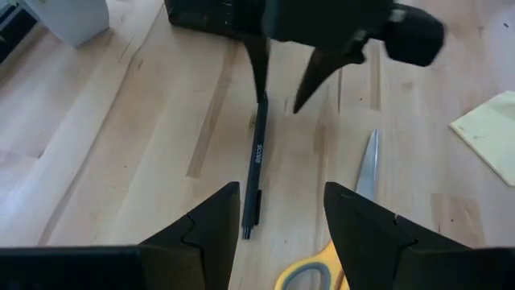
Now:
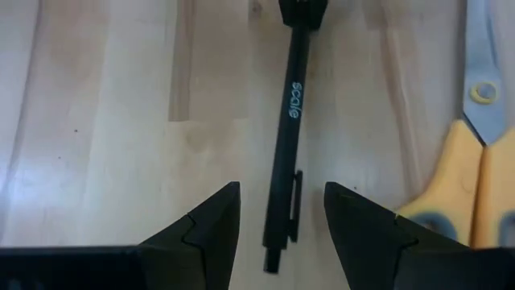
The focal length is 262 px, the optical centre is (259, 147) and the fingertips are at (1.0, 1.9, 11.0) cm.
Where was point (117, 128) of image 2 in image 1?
[153, 172]
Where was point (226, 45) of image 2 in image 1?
[231, 139]
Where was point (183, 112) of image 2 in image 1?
[196, 172]
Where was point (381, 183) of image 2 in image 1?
[300, 240]
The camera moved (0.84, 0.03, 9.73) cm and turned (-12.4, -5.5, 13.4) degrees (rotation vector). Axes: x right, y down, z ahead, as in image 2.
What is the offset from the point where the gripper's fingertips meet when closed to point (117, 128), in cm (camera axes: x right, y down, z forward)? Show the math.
Match in image 1: (153, 172)
Lens distortion: small
Corrected for the turn = (153, 172) rotated by (12.4, 5.5, -13.4) degrees = (183, 136)
Disparity in x = 183 − 117 = 66 px
Pixels from centre = 183 − 259 = -76 px
Depth = (focal length × move right − pixels from centre × move ahead) ÷ disparity = (262 × 0.84 − (-76) × 9.73) ÷ 66 = (220.08 − (-739.48)) ÷ 66 = 959.56 ÷ 66 = 14.5 cm
Right of the camera = (x − centre x) × depth ÷ focal length = (117 − 259) × 14.5 ÷ 262 = -7.9 cm
Down from the camera = (y − centre y) × depth ÷ focal length = (128 − 147) × 14.5 ÷ 262 = -1.1 cm
From the fingertips = (right, down, depth) − fingertips = (-7.9, -1.1, 14.5) − (1.0, 1.9, 11.0) = (-8.9, -3.0, 3.5) cm
Is that point where the fingertips would close? no
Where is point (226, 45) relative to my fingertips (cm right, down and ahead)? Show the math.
Match in image 1: (231, 139)
Lens distortion: small
Corrected for the turn = (231, 139) rotated by (12.4, 5.5, -13.4) degrees = (248, 86)
Disparity in y = 86 − 45 = 41 px
Pixels from centre = 86 − 147 = -61 px
Depth = (focal length × move down − pixels from centre × move ahead) ÷ disparity = (262 × 0.03 − (-61) × 9.73) ÷ 41 = (7.86 − (-593.53)) ÷ 41 = 601.39 ÷ 41 = 14.7 cm
Right of the camera = (x − centre x) × depth ÷ focal length = (226 − 259) × 14.7 ÷ 262 = -1.9 cm
Down from the camera = (y − centre y) × depth ÷ focal length = (45 − 147) × 14.7 ÷ 262 = -5.7 cm
From the fingertips = (right, down, depth) − fingertips = (-1.9, -5.7, 14.7) − (1.0, 1.9, 11.0) = (-2.9, -7.6, 3.7) cm
Is that point where the fingertips would close? no
